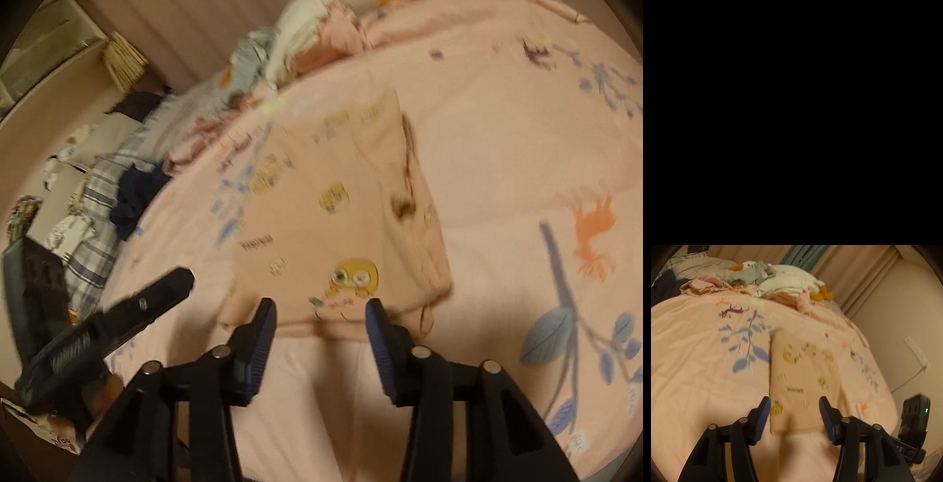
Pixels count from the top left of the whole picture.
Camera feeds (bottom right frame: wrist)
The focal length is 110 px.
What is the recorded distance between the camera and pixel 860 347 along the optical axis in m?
0.73

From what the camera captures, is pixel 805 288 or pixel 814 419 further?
pixel 805 288

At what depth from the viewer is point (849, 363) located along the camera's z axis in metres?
0.47

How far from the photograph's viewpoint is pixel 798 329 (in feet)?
1.37

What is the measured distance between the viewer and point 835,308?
1044mm

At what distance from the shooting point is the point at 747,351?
0.23 metres

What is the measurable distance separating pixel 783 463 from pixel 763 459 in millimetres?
33

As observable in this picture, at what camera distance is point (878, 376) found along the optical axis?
60.6 centimetres

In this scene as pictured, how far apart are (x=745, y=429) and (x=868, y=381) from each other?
1.877ft

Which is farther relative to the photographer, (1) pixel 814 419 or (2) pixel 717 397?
(1) pixel 814 419

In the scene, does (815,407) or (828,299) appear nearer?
(815,407)

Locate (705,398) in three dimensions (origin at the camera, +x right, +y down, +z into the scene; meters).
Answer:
(-0.140, 0.044, 0.127)

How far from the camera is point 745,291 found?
0.42 meters

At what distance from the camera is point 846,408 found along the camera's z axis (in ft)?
0.79

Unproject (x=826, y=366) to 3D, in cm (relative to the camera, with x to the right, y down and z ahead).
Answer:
(7.6, -0.9, 27.8)

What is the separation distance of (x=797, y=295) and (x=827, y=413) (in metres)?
0.52
